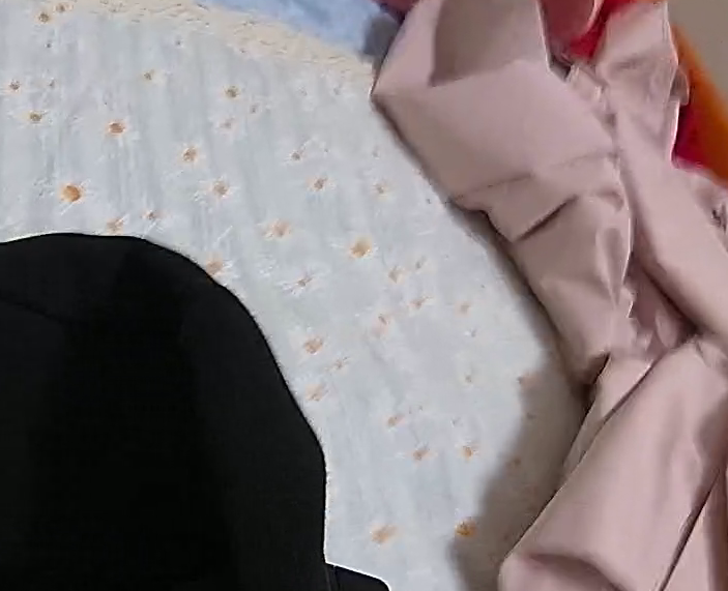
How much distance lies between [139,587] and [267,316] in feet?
0.411

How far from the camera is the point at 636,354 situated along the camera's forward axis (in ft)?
1.006

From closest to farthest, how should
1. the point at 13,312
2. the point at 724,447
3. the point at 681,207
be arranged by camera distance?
the point at 13,312 → the point at 724,447 → the point at 681,207

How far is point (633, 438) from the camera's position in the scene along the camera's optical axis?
25.4 cm

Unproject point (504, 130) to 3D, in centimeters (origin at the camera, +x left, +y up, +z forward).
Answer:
(-8.1, 9.3, 34.4)

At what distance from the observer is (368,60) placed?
39.2 centimetres

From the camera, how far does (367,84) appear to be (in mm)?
369

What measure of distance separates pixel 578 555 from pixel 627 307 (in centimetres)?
20.6

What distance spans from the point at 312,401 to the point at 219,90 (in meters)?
0.150

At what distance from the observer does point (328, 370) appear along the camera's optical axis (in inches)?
9.40

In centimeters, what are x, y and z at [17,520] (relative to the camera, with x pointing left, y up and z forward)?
(7.3, -4.7, 11.3)

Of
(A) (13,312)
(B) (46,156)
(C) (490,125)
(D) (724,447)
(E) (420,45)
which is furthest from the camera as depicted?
(E) (420,45)

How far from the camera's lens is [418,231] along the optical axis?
325 mm

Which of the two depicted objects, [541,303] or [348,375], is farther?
[541,303]

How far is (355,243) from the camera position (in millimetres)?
288

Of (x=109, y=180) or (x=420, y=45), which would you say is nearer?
(x=109, y=180)

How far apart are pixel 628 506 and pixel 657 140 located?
49.6 cm

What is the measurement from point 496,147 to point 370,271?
0.119 m

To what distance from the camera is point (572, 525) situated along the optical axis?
0.712 feet

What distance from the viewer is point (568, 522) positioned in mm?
218

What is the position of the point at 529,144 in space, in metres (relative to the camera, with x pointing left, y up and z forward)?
(-0.094, 0.085, 0.342)

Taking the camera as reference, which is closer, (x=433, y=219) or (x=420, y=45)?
(x=433, y=219)

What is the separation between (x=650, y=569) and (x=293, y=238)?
0.698ft
